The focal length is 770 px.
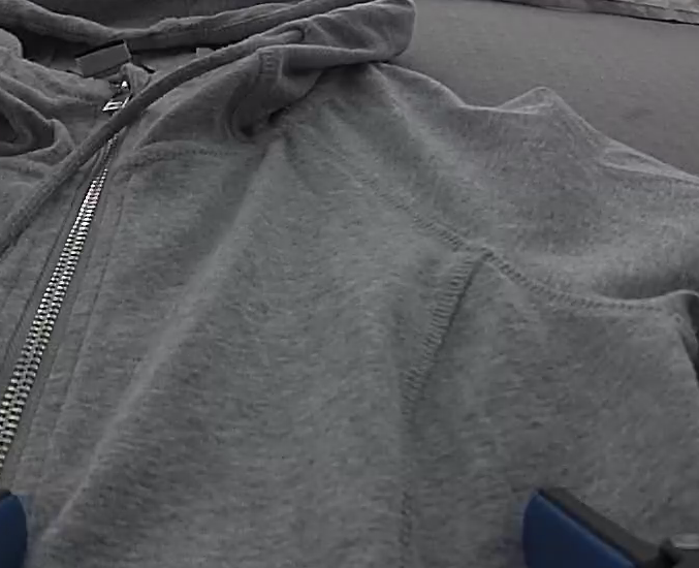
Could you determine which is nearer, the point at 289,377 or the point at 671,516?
the point at 671,516

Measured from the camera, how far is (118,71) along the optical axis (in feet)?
1.03

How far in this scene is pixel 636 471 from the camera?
0.485 feet

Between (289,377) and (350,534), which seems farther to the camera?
(289,377)

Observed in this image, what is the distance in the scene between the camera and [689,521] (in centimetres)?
12.5

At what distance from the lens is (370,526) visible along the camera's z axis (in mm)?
138

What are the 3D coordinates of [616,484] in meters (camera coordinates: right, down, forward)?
(0.056, 0.041, 0.148)

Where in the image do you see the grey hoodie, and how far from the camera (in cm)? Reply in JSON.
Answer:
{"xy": [226, 316], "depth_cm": 18.4}

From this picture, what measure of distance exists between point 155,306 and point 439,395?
77 millimetres

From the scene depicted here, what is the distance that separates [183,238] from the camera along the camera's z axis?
221mm

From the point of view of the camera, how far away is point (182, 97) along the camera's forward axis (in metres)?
0.26

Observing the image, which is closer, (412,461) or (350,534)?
(350,534)

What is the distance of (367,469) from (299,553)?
0.072 ft

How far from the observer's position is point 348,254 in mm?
214

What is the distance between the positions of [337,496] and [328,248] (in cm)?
9.0

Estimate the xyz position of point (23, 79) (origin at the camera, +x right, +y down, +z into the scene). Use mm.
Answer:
(-132, -85, 287)

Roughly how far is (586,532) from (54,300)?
14.5cm

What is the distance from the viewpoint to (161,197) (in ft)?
0.77
